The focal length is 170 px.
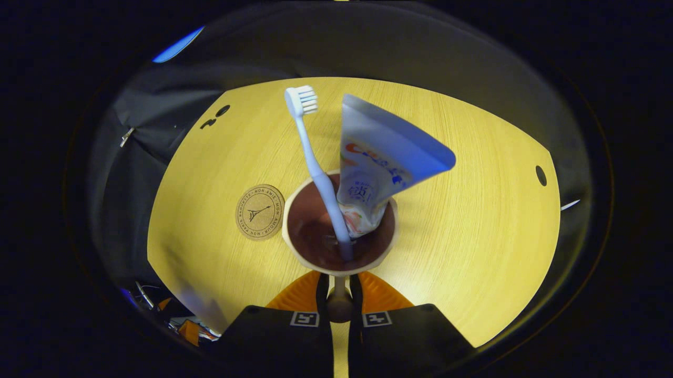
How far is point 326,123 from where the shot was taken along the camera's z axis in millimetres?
272

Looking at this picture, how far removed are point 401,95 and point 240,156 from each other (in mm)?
351

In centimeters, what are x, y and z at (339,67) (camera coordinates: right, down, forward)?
(0.5, -32.1, 28.0)

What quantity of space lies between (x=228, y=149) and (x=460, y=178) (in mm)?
429

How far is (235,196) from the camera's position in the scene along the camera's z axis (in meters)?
0.249

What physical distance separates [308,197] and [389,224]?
56 millimetres

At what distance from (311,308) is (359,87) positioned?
0.409 m

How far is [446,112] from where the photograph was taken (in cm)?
24.3

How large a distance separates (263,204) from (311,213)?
5.75 inches

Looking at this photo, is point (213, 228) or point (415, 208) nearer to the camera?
point (415, 208)

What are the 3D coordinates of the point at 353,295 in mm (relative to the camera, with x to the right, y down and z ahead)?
(11, 76, 91)

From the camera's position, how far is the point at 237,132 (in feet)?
1.016

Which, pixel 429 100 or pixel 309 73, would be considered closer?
pixel 429 100

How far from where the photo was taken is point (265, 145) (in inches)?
10.90

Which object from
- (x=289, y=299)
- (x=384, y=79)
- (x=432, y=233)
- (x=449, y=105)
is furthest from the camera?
(x=384, y=79)

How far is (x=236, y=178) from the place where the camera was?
26.2 cm

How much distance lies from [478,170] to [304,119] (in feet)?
1.055

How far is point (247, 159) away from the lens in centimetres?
27.3

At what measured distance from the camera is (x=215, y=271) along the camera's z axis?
209 millimetres

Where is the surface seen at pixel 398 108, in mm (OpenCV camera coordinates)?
(112, -178, 261)

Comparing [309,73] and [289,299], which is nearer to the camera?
[289,299]

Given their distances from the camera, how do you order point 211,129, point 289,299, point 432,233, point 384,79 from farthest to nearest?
point 211,129 > point 384,79 > point 432,233 > point 289,299

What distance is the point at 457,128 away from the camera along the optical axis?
22.8cm
